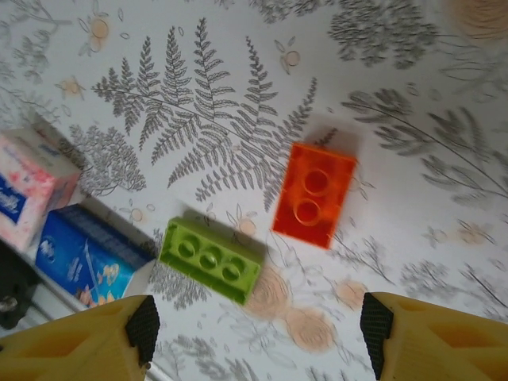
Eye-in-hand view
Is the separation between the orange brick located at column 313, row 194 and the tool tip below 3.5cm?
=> nope
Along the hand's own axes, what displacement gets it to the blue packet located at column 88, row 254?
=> 11.0cm to the left; 5.1cm down; 9.6cm forward
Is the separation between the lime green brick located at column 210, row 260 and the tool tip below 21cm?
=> yep
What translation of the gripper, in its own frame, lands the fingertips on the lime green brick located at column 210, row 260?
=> 2.9cm to the left; 5.1cm down; 8.9cm forward
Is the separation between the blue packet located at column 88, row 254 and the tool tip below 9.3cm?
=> nope
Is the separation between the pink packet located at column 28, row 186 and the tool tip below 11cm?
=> nope
